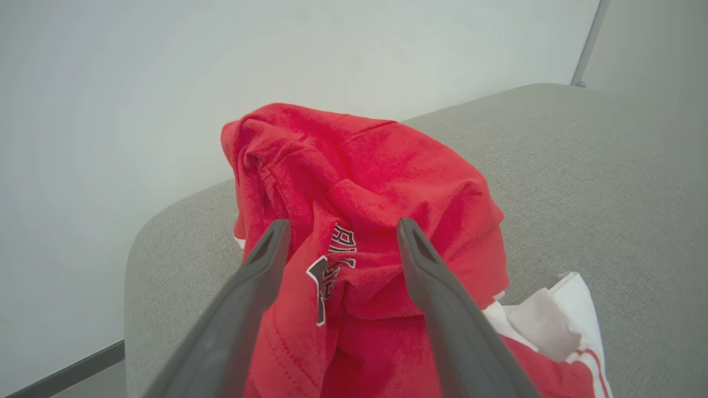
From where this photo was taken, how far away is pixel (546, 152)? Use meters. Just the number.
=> 0.336
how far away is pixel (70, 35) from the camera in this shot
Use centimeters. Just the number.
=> 26.7
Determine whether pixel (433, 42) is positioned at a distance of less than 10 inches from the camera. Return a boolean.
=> false
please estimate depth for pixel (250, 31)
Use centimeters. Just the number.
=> 35.5
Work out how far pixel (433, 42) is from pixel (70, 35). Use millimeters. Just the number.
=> 536
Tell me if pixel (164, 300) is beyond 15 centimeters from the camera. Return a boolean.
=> true
